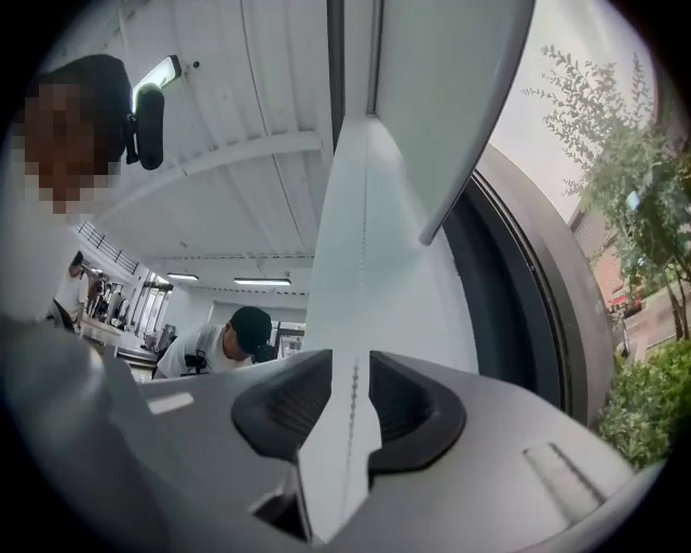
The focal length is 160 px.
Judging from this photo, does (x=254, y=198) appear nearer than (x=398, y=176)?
No

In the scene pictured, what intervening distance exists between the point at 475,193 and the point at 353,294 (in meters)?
0.28

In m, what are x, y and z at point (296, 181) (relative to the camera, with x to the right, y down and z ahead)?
(-0.575, -1.036, 1.657)

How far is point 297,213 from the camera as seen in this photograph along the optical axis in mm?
2061

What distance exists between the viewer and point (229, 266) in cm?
321.3

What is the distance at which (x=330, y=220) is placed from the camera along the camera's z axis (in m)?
0.29

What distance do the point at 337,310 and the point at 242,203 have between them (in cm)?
241.8

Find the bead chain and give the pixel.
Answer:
(353, 401)

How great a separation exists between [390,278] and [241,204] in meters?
2.46

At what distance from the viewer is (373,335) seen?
0.19 m

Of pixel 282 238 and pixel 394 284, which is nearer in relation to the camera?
pixel 394 284

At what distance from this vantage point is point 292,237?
2.50 meters

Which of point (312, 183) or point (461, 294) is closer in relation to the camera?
point (461, 294)

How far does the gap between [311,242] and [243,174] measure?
139.8 centimetres

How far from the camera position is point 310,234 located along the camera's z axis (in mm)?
2437

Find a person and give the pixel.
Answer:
[232, 336]

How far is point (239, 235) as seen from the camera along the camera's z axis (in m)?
2.48

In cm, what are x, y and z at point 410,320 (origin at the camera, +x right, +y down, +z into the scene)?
(8.4, 6.2, 20.3)

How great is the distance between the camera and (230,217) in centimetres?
210.6
